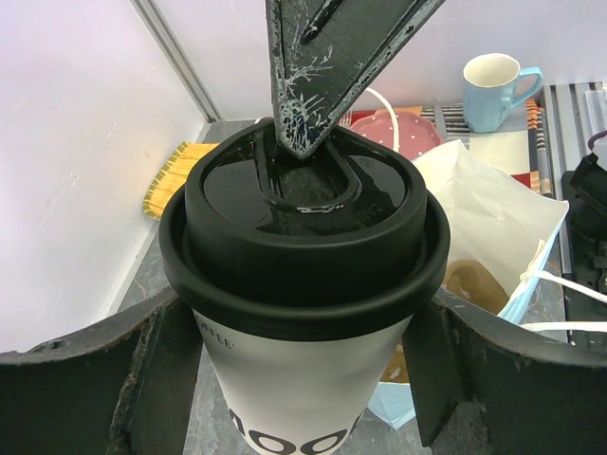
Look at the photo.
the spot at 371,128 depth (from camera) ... 72.8 centimeters.
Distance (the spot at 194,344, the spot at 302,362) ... 4.3 centimeters.
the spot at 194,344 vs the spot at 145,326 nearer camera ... The spot at 145,326.
